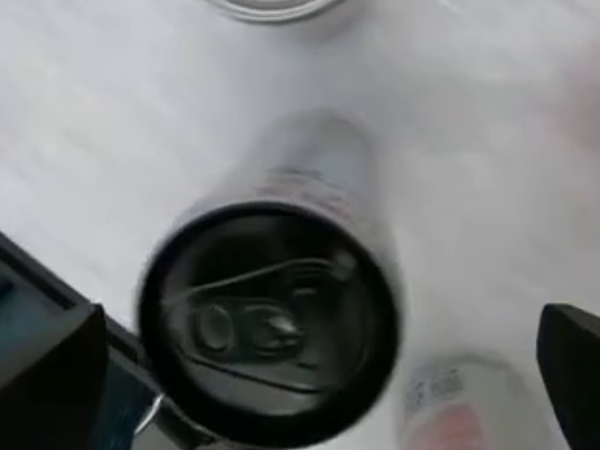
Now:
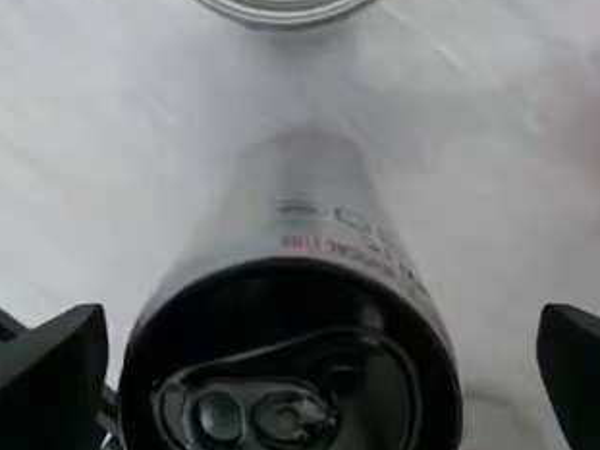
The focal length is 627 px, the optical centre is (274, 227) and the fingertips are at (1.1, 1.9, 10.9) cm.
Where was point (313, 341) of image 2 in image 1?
[285, 269]
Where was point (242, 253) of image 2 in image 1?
[229, 200]
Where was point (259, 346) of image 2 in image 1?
[243, 273]
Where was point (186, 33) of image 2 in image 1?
[212, 27]
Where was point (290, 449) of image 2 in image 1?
[268, 355]
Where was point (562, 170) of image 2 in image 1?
[563, 151]
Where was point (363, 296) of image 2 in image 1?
[325, 235]
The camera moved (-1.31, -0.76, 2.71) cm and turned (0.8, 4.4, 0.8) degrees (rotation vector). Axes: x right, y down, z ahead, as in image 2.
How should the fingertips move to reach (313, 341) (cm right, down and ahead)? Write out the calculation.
In image 1: (285, 269)
Lens distortion: small
Without the rotation = (285, 269) rotated by (-0.8, -4.4, -0.8) degrees = (237, 278)
Parallax in x = 237 - 313 = -76 px
Pixels from centre = 237 - 274 = -37 px
Depth = (focal length * move right - pixels from centre * move ahead) / parallax = (627 * (-1.31) - (-37) * 2.71) / (-76) = (-821.37 - (-100.27)) / (-76) = -721.1 / (-76) = 9.5 cm
Right of the camera = (x - centre x) * depth / focal length = (313 - 274) * 9.5 / 627 = 0.6 cm
Down from the camera = (y - centre y) * depth / focal length = (341 - 227) * 9.5 / 627 = 1.7 cm
From the fingertips = (right, down, depth) - fingertips = (0.6, 1.7, 9.5) - (1.1, 1.9, 10.9) = (-0.5, -0.2, -1.4) cm
Would the fingertips close on that exact spot? yes
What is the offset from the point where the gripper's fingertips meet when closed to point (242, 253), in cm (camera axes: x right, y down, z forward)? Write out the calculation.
In image 1: (229, 200)
Lens distortion: small
Without the rotation = (229, 200) rotated by (-0.8, -4.4, -0.8) degrees = (180, 210)
Parallax in x = 180 - 242 = -62 px
Pixels from centre = 180 - 274 = -94 px
Depth = (focal length * move right - pixels from centre * move ahead) / parallax = (627 * (-1.31) - (-94) * 2.71) / (-62) = (-821.37 - (-254.74)) / (-62) = -566.63 / (-62) = 9.1 cm
Right of the camera = (x - centre x) * depth / focal length = (242 - 274) * 9.1 / 627 = -0.5 cm
Down from the camera = (y - centre y) * depth / focal length = (253 - 227) * 9.1 / 627 = 0.4 cm
From the fingertips = (right, down, depth) - fingertips = (-0.5, 0.4, 9.1) - (1.1, 1.9, 10.9) = (-1.6, -1.5, -1.8) cm
Would the fingertips close on that exact spot? no
